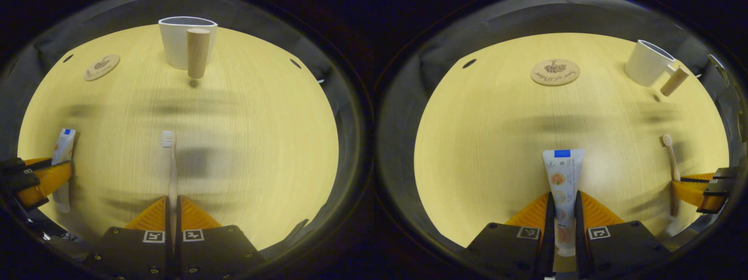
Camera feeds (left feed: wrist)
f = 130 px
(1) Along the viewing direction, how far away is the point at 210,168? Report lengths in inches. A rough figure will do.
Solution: 6
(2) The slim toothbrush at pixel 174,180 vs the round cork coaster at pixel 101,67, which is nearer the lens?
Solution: slim toothbrush
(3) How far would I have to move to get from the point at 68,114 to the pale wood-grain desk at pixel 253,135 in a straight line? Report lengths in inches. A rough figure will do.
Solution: 13
